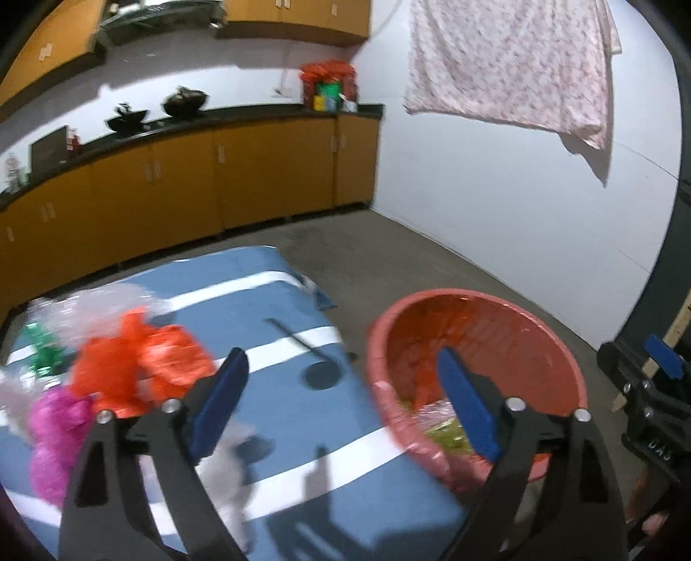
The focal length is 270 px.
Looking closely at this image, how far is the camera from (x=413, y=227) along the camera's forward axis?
176.3cm

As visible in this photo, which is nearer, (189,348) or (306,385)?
(189,348)

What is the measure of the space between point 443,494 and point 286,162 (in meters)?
1.686

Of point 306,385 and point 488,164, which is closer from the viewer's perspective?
point 306,385

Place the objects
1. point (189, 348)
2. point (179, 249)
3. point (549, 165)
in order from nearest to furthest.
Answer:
point (189, 348)
point (549, 165)
point (179, 249)

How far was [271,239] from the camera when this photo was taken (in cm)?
157.6

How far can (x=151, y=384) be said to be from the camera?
0.155 metres

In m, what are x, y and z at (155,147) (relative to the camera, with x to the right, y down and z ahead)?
(-1.009, -0.716, 1.003)

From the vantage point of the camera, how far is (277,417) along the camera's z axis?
19.2 centimetres

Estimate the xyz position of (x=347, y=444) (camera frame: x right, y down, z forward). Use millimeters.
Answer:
(1, 122, 174)

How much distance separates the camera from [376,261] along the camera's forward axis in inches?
55.38

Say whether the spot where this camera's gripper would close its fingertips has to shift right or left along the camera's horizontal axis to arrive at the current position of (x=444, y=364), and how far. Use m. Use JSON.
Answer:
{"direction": "right", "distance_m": 0.042}

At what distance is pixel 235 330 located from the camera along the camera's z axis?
0.888 feet

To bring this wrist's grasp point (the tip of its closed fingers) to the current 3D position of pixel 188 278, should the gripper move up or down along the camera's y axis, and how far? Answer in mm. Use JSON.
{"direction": "up", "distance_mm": 40}

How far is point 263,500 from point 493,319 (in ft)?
1.190

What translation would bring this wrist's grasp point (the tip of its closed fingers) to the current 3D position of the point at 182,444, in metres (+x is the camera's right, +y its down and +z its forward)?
(-0.043, 0.008, -0.080)

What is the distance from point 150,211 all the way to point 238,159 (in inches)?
23.46

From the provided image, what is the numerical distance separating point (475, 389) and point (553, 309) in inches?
55.09

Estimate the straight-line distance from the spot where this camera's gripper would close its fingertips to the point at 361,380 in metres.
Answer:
0.118

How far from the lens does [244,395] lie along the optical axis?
20.6 cm

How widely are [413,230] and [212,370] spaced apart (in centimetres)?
175.4

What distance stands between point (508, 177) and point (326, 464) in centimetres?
140.0

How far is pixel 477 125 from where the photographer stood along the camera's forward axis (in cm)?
110.3

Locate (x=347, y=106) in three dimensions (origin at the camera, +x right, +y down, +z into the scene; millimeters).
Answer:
(20, -1324, 1684)

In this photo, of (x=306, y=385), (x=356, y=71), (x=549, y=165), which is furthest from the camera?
(x=356, y=71)

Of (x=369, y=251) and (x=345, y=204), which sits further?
(x=345, y=204)

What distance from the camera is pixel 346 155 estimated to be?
1690 mm
